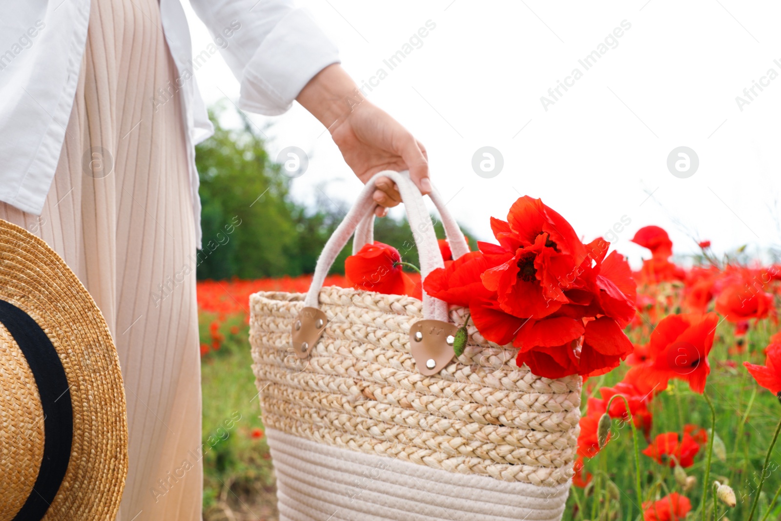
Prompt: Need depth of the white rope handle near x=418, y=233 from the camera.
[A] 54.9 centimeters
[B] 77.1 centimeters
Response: [B] 77.1 centimeters

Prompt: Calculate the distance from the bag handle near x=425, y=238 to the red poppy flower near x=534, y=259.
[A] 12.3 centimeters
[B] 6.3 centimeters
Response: [A] 12.3 centimeters

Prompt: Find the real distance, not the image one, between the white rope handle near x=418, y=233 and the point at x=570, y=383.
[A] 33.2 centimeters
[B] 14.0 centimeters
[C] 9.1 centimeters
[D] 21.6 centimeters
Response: [D] 21.6 centimeters

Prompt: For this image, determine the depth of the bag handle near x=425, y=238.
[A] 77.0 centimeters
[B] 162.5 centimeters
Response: [A] 77.0 centimeters

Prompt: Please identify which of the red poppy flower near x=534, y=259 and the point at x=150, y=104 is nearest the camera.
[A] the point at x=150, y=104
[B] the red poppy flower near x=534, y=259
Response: [B] the red poppy flower near x=534, y=259

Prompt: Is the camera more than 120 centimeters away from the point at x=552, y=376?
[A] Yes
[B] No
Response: [B] No

